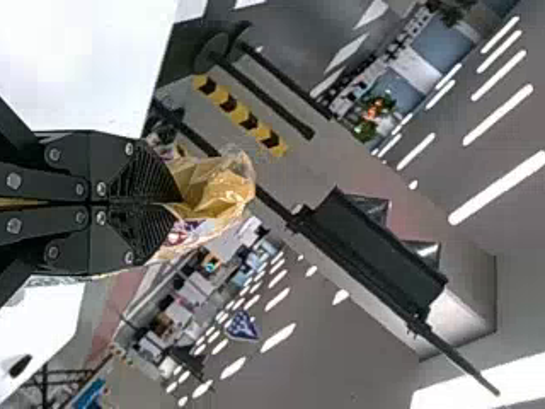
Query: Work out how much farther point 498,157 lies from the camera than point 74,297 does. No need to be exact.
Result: 3.2 m
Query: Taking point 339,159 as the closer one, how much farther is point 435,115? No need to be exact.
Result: 6.8 m
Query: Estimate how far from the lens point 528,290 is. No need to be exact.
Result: 2.4 m
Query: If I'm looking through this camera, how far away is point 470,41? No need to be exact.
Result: 11.9 m
